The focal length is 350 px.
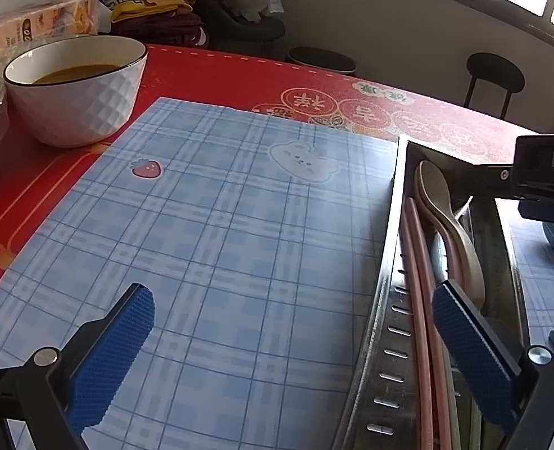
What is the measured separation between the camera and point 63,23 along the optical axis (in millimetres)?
446

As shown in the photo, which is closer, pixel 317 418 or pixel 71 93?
pixel 317 418

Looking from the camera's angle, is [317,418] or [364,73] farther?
[364,73]

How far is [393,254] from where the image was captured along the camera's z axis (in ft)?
0.600

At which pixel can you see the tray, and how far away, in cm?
[372, 350], 15.0 cm

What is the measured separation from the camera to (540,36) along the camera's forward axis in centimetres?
91.5

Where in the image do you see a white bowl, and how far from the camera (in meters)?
(77, 91), 0.225 meters

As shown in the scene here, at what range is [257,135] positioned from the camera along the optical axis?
0.335 m

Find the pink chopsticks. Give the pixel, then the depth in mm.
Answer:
(419, 317), 196 mm

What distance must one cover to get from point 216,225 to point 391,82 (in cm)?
116.2

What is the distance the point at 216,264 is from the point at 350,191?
0.135 m

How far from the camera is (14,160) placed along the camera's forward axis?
0.250 metres

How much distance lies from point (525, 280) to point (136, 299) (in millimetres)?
283

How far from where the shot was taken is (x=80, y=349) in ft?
0.240

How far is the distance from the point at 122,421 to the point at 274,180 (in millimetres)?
213

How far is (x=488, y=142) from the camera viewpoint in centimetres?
42.4

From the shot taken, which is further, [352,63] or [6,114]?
[352,63]

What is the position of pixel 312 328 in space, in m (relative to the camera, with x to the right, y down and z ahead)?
(0.019, 0.059, 0.189)

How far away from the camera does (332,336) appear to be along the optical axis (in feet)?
0.614

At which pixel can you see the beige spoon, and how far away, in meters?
[442,210], 0.248 meters

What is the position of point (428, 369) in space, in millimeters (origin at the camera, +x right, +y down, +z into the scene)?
(84, 84, 170)
